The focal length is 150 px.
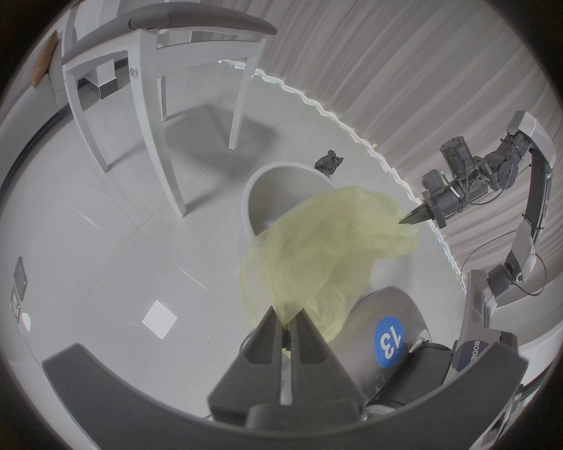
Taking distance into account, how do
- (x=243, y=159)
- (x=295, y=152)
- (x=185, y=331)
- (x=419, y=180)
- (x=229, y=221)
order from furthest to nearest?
1. (x=419, y=180)
2. (x=295, y=152)
3. (x=243, y=159)
4. (x=229, y=221)
5. (x=185, y=331)

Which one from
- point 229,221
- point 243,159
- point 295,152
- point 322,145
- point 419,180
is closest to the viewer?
point 229,221

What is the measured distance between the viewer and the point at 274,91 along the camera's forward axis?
3.150 ft

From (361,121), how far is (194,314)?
1.58 m

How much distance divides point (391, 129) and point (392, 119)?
0.09 m

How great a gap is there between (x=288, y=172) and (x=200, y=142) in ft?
1.48

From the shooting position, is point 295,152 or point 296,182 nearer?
point 296,182

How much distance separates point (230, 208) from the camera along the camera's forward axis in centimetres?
45.9

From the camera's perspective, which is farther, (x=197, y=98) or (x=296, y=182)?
(x=197, y=98)

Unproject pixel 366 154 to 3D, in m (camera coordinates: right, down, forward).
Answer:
(0.690, -0.593, 1.082)

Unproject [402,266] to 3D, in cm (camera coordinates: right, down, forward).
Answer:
(68.8, 23.0, 71.4)

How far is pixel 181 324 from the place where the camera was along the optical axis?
0.944ft

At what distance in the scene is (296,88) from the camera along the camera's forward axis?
3.486 ft

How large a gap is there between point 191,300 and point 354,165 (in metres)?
1.08

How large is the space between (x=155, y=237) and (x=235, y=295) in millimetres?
272

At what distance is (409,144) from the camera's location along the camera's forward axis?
916 millimetres

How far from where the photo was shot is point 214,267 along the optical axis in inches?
14.84

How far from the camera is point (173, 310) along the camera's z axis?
0.963ft

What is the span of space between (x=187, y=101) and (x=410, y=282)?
1.61 m

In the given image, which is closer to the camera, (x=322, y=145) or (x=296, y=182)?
(x=296, y=182)

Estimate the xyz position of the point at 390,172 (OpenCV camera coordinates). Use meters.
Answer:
(1.002, -0.500, 1.174)

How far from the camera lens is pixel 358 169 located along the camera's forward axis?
901 millimetres

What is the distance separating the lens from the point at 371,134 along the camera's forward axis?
106.2 centimetres
